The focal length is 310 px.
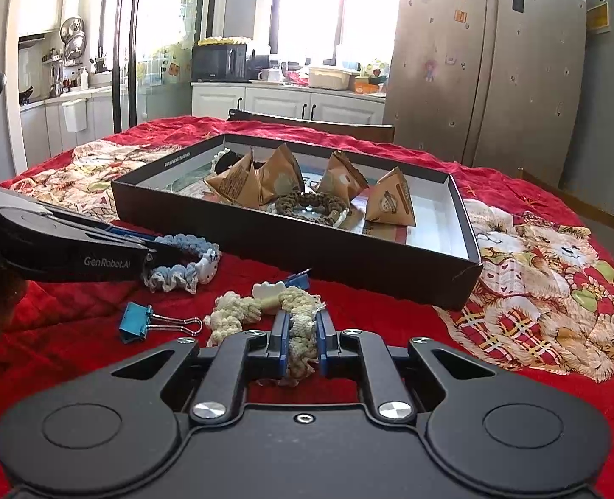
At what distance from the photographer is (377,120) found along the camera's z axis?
1.633 m

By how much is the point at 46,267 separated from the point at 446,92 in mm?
1427

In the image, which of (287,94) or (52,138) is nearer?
(287,94)

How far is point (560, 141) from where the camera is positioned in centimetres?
101.7

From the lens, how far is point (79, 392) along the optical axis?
2.04 inches

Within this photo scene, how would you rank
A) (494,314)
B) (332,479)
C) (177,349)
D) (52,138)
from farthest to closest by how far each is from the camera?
(52,138), (494,314), (177,349), (332,479)

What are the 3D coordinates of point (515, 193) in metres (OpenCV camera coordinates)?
(0.363, -0.094, 0.458)

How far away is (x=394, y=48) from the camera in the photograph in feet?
3.678

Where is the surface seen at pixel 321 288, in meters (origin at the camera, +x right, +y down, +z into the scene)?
(0.010, 0.027, 0.217)

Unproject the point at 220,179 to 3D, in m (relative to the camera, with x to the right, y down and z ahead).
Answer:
(-0.078, -0.063, 0.276)

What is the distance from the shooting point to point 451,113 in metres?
1.174

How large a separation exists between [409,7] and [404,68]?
0.298 meters

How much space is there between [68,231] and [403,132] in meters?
1.392

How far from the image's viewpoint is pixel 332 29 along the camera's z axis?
1833 millimetres

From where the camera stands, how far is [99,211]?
27.5 centimetres

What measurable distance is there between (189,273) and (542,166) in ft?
4.954

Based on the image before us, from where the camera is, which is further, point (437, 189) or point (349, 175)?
point (437, 189)

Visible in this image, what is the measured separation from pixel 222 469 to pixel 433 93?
1.437 m

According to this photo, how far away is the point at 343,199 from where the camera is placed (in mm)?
302

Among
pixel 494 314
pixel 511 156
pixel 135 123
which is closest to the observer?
pixel 494 314

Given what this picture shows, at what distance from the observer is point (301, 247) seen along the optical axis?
21.8 cm

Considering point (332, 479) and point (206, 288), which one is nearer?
point (332, 479)

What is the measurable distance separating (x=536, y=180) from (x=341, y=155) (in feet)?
1.890
